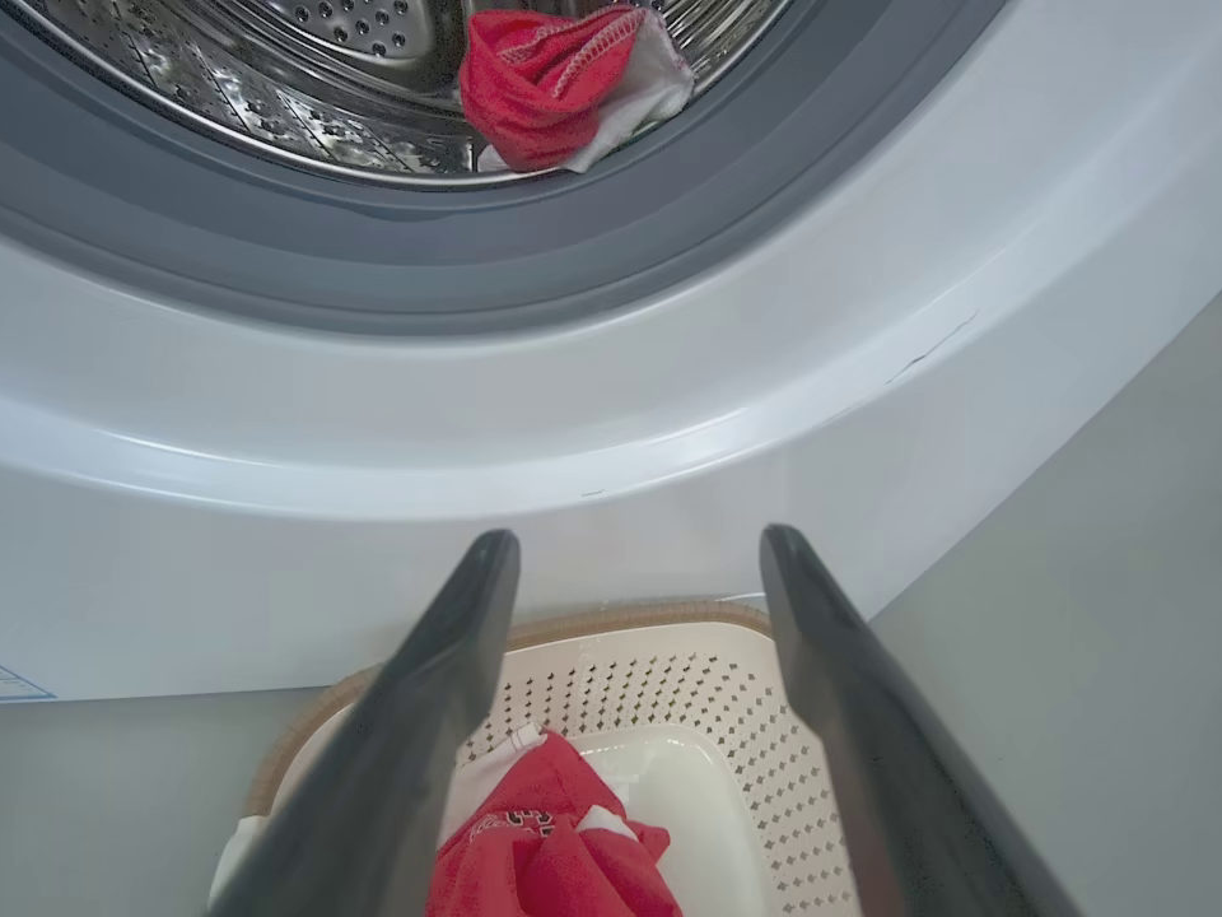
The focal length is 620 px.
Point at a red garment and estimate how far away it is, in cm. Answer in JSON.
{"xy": [545, 61], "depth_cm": 18.8}
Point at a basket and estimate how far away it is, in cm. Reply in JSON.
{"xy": [647, 679], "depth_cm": 36.5}
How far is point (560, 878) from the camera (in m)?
0.282
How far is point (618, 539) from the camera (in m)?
0.276
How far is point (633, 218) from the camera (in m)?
0.176
